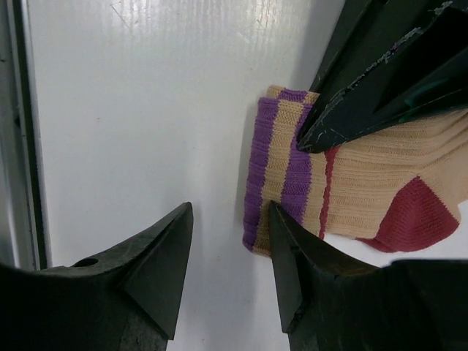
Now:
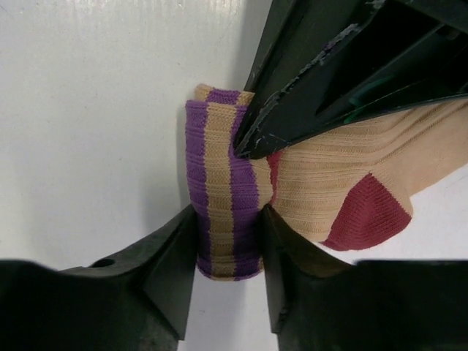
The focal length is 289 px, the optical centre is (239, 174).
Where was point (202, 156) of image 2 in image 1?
[268, 145]
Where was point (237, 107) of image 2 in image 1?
[304, 105]
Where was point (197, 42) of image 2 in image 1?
[268, 52]
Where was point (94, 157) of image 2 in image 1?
[174, 143]
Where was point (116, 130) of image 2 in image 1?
[195, 121]
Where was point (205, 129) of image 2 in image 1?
[274, 121]
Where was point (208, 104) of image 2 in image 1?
[279, 100]
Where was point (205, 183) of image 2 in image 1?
[265, 168]
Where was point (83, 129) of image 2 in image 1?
[169, 119]
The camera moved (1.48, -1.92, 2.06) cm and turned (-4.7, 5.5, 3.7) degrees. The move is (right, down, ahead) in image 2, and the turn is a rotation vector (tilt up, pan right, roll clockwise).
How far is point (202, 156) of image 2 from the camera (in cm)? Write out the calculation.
Same point in image 1: (268, 145)
Lens distortion: small
Without the rotation = (268, 145) rotated by (4.7, -5.5, -3.7) degrees = (238, 120)
Shift in x = 238 - 202 = 36 px
Pixels from centre = 238 - 239 = -1 px
Depth = (focal length × move right - pixels from centre × move ahead) / shift = (289 × 1.48 - (-1) × 2.06) / 36 = (427.72 - (-2.06)) / 36 = 429.78 / 36 = 11.9 cm
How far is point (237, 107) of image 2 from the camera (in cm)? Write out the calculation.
Same point in image 1: (304, 105)
Lens distortion: small
Without the rotation = (304, 105) rotated by (4.7, -5.5, -3.7) degrees = (271, 77)
Shift in x = 271 - 237 = 34 px
Pixels from centre = 271 - 239 = 32 px
Depth = (focal length × move right - pixels from centre × move ahead) / shift = (289 × 1.48 - 32 × 2.06) / 34 = (427.72 - 65.92) / 34 = 361.8 / 34 = 10.6 cm
